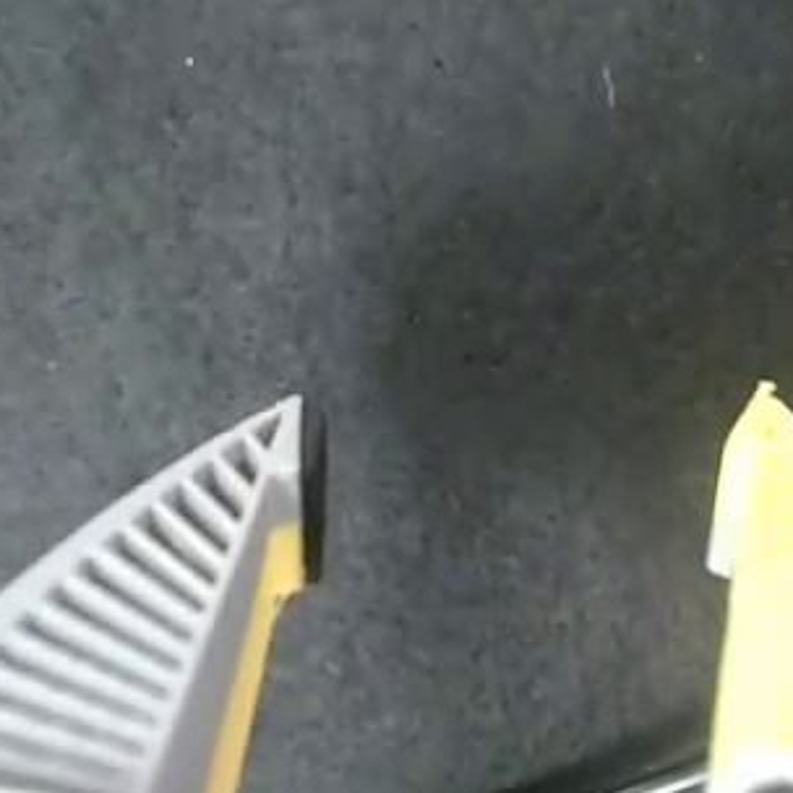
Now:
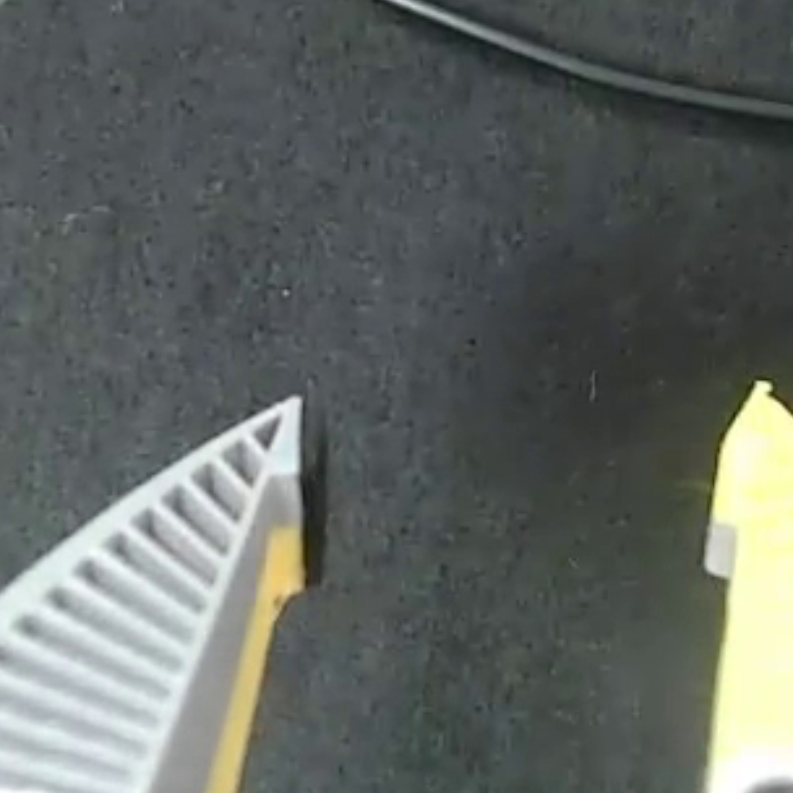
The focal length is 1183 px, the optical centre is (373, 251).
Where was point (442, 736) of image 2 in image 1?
[516, 560]
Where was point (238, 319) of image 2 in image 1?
[143, 114]
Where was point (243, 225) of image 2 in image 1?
out of view
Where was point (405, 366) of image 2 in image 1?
[366, 124]
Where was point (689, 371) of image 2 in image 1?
[740, 41]
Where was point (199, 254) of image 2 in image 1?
[72, 42]
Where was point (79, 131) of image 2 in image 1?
out of view
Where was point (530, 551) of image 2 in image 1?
[577, 319]
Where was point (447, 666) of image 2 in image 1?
[504, 478]
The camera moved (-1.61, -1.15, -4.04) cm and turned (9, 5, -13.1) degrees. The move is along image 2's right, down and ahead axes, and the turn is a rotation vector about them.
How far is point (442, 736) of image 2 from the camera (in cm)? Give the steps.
Same point in image 1: (516, 560)
Lens distortion: small
With the camera's turn undone = (516, 560) rotated by (-9, -5, 13.1) degrees = (319, 780)
Shift in x = 319 − 442 = -123 px
Pixels from centre = 319 − 373 = -54 px
Depth = (focal length × move right − pixels from centre × move ahead) / shift = (1183 × (-1.61) − (-54) × (-4.04)) / (-123) = (-1904.63 − 218.16) / (-123) = -2122.79 / (-123) = 17.3 cm
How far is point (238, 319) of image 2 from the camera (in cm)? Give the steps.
Same point in image 1: (143, 114)
Lens distortion: small
With the camera's turn undone = (143, 114) rotated by (-9, -5, 13.1) degrees = (54, 237)
Shift in x = 54 − 238 = -184 px
Pixels from centre = 54 − 373 = -319 px
Depth = (focal length × move right − pixels from centre × move ahead) / shift = (1183 × (-1.61) − (-319) × (-4.04)) / (-184) = (-1904.63 − 1288.76) / (-184) = -3193.39 / (-184) = 17.4 cm
